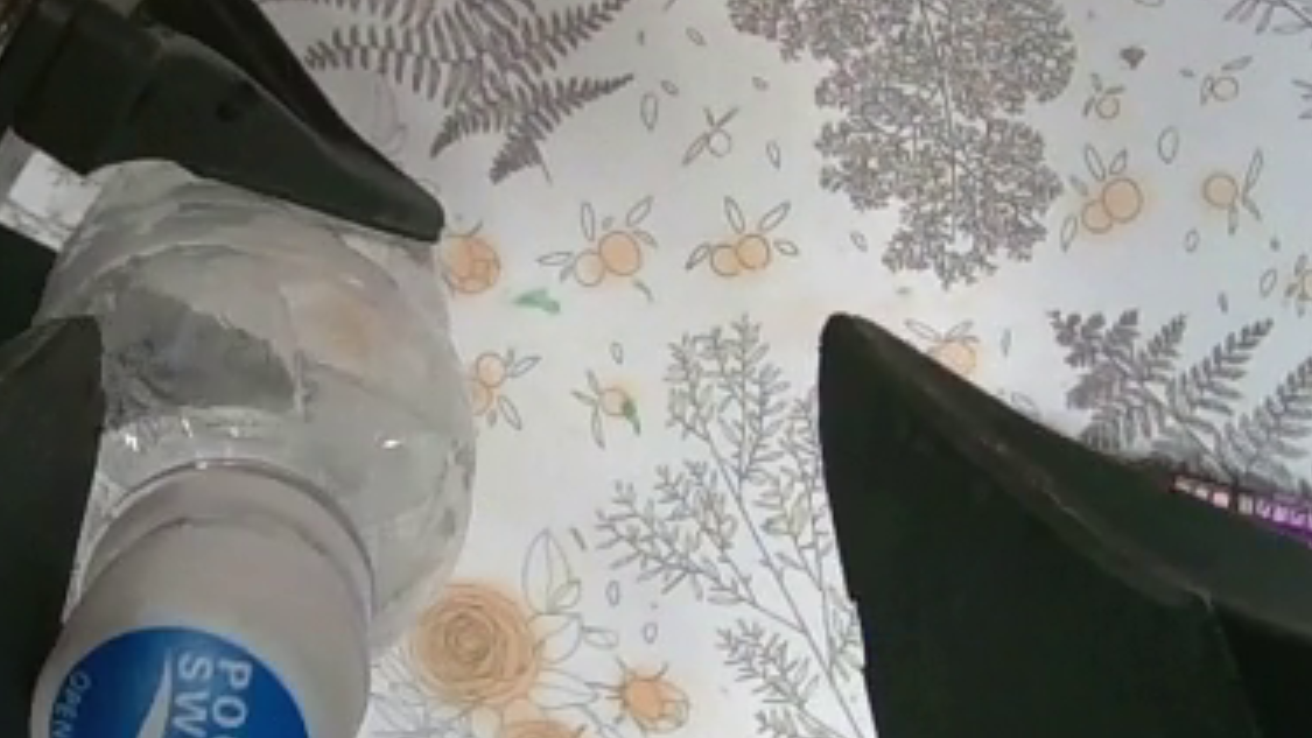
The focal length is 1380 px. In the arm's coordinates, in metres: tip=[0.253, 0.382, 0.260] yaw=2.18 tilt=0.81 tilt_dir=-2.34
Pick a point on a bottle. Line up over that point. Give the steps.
Bottle: pixel (281, 498)
Where the gripper would land: (643, 174)
Gap right in the image ~ -0.018 m
Gap up in the image ~ -0.015 m
Image right, in the arm's axes = (cos(yaw), sin(yaw)) = (cos(2.18), sin(2.18)) = (-0.572, 0.820)
Image up, in the arm's axes = (-sin(yaw), cos(yaw)) = (-0.820, -0.572)
Move = gap right * image right + gap up * image up = -0.018 * (-0.572, 0.820) + (-0.015) * (-0.820, -0.572) = (0.023, -0.006) m
Target = tip + move = (0.253, 0.382) + (0.023, -0.006) = (0.276, 0.376) m
Distance to move = sqrt(0.023**2 + (-0.006)**2) = 0.024 m
Lined up before the move (within 0.02 m)? 0.024 >= 0.02, so no
